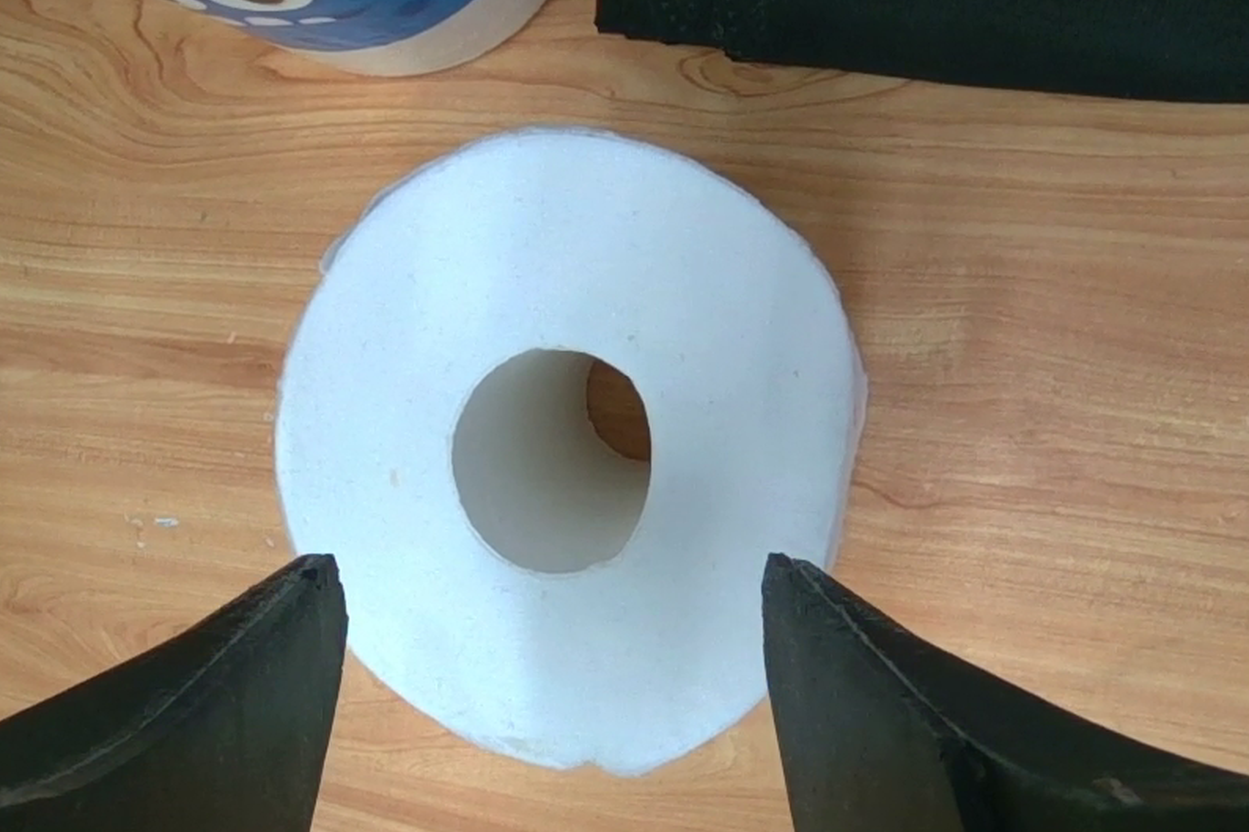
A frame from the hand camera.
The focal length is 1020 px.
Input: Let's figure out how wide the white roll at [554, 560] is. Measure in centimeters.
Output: 10 cm
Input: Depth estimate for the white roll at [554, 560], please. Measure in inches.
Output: Looks like 7 in.
